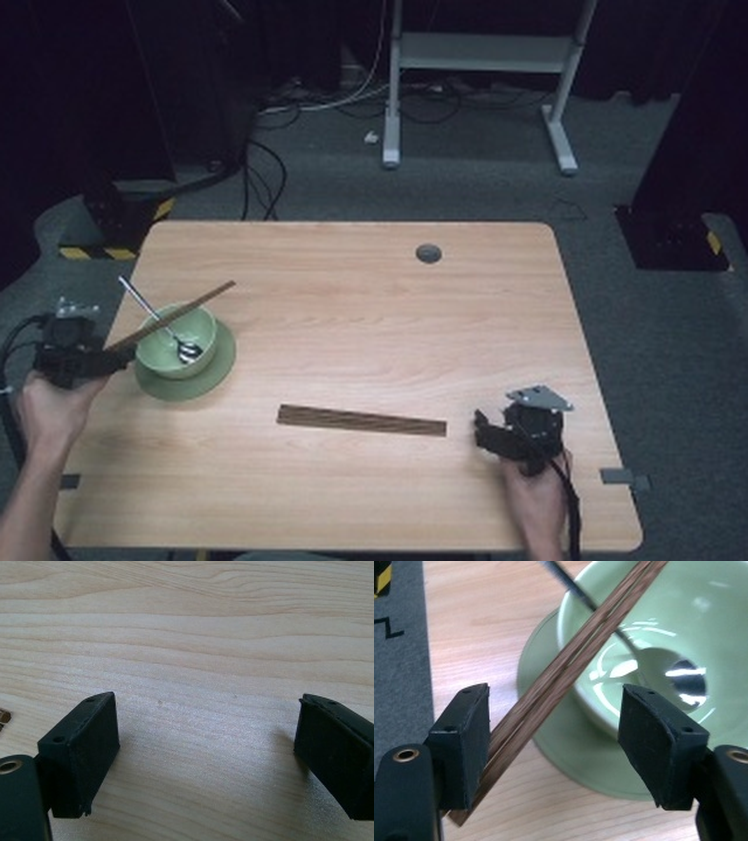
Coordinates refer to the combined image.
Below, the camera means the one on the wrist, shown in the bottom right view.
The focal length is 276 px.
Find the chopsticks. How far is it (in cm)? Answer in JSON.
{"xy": [577, 656], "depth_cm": 12.5}
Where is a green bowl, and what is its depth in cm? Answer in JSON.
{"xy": [704, 618], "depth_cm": 17.3}
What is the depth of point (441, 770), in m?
0.072
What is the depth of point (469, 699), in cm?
8.8
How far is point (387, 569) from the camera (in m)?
1.102
